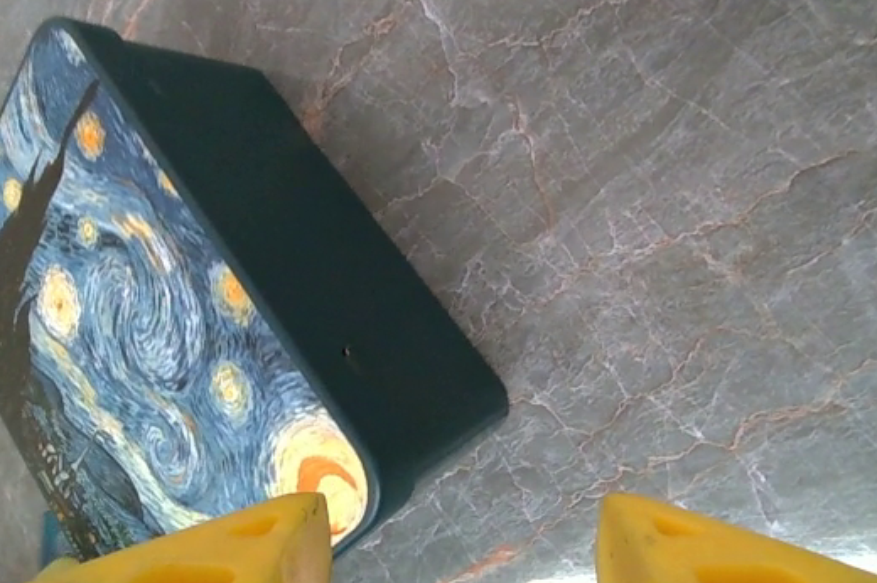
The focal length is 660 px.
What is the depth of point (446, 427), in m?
0.18
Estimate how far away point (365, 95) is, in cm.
23.0
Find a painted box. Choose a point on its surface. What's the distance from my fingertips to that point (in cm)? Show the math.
Where the fingertips would meet: at (464, 523), depth ≈ 9.3 cm
Painted box: at (198, 336), depth ≈ 17.3 cm
Forward = object depth − fingertip depth = 17.3 − 9.3 = 8.0 cm
Right of the fingertips ≈ -7.0 cm
Down from the fingertips ≈ -1.9 cm
Straight-line distance = √(forward² + right² + down²) = √(8.0² + (-7.0)² + (-1.9)²) = 10.8 cm
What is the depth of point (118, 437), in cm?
19.5
